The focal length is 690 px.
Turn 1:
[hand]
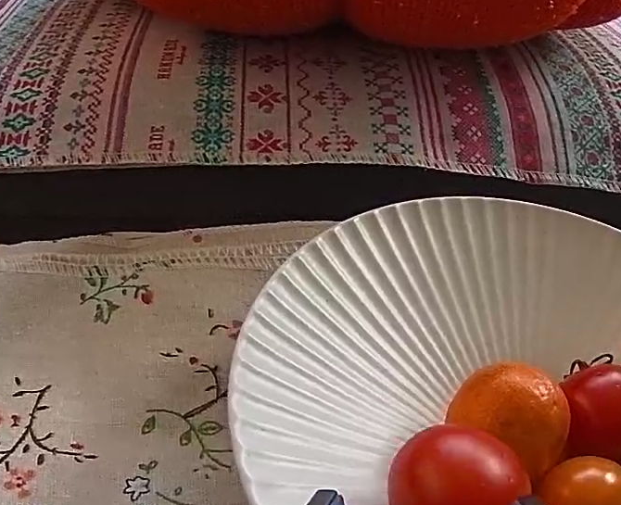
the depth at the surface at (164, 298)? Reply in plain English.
27.1 centimeters, roughly.
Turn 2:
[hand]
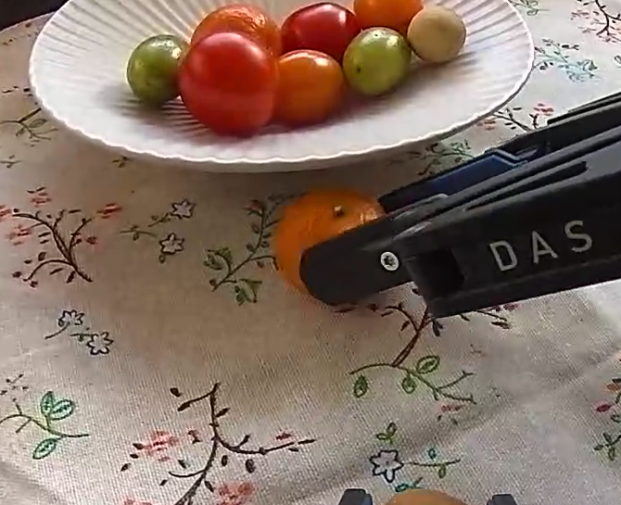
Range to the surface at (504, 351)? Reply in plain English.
20.9 centimeters, roughly.
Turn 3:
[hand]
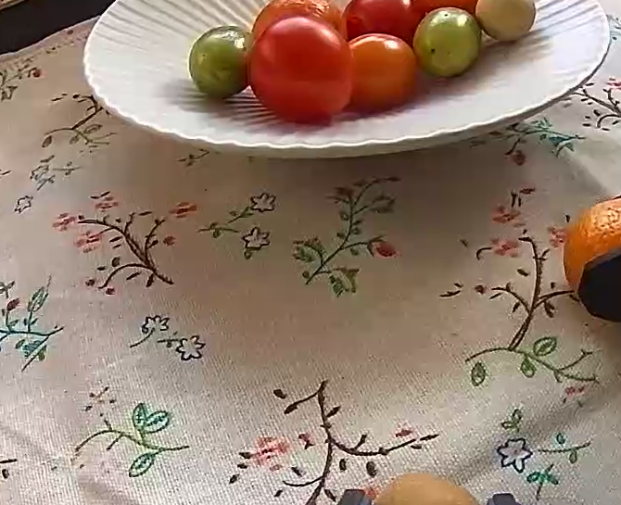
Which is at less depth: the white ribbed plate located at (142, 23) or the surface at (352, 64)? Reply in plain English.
I'd say the surface at (352, 64).
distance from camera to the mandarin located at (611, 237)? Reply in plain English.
The camera is 18.1 centimeters from the mandarin located at (611, 237).
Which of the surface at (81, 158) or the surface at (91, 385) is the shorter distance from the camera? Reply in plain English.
The surface at (91, 385) is closer to the camera.
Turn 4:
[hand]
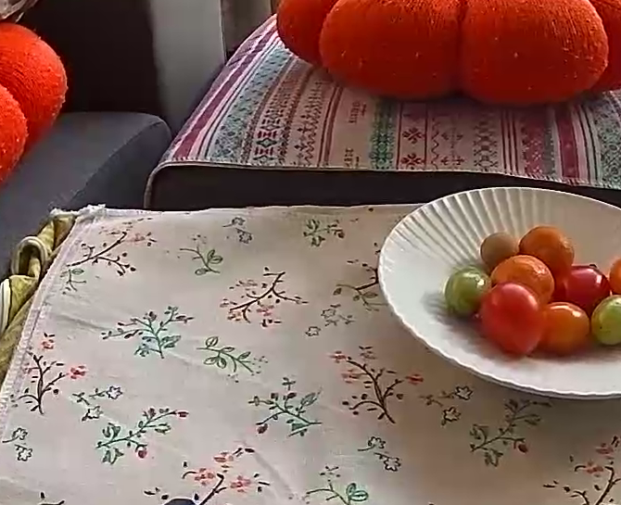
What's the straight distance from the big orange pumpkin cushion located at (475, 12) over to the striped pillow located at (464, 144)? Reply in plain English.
Roughly 10.8 centimeters in a straight line.
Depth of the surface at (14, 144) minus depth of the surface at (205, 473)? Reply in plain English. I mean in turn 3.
13.1 centimeters.
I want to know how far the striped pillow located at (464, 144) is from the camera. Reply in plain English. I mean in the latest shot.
I'd say 54.5 centimeters.
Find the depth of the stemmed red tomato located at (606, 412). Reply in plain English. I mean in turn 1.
About 21.0 centimeters.
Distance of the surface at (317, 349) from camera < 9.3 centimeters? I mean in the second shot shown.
no
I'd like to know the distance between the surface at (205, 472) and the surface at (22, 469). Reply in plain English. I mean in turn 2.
They're about 5.7 centimeters apart.
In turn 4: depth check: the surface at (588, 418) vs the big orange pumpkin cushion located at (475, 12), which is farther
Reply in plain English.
The big orange pumpkin cushion located at (475, 12), I'd say.
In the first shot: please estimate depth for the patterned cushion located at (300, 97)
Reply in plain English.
That's 32.7 centimeters.
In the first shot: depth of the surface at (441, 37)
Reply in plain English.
Depth: 31.5 centimeters.
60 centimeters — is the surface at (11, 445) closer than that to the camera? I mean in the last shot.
yes
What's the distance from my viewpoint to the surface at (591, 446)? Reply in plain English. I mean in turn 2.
18.4 centimeters from the camera.
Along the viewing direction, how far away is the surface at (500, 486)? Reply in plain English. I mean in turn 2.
Looks like 17.7 centimeters.
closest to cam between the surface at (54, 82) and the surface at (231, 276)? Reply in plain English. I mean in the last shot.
The surface at (231, 276).
